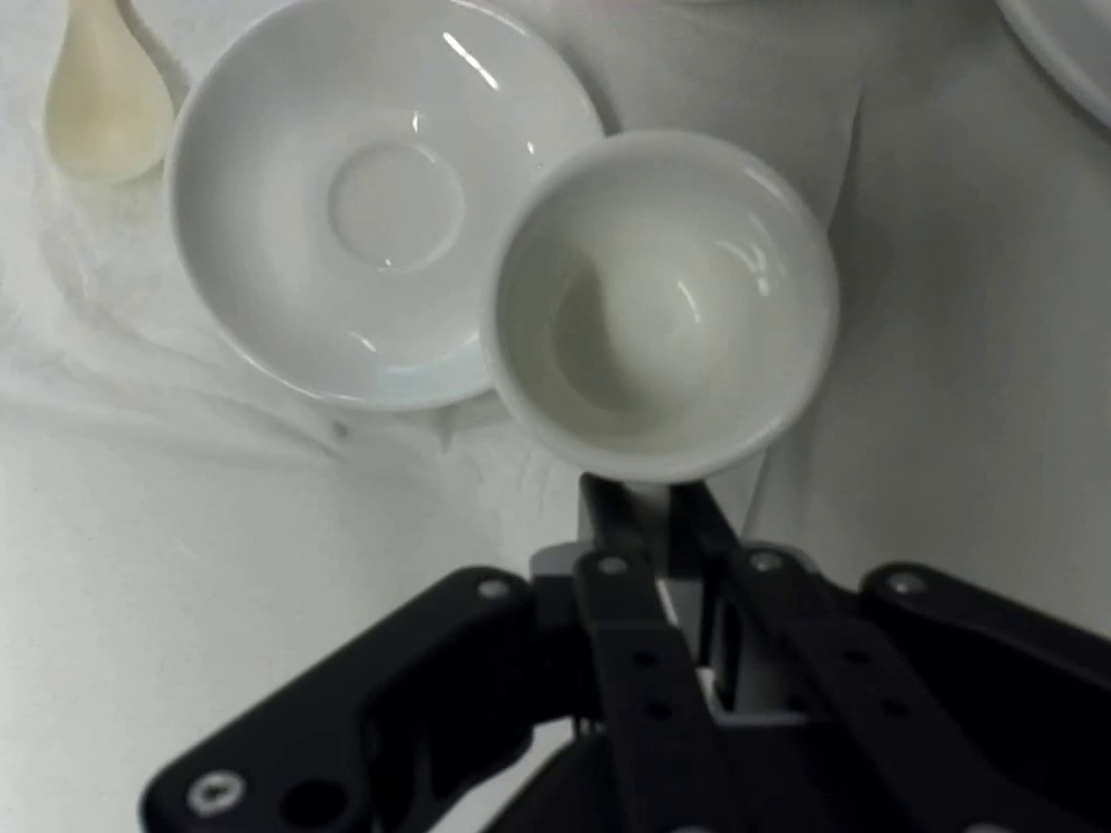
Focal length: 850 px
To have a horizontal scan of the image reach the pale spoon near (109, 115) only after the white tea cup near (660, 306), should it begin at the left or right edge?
right
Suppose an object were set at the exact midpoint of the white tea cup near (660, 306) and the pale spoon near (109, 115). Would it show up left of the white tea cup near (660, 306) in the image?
yes
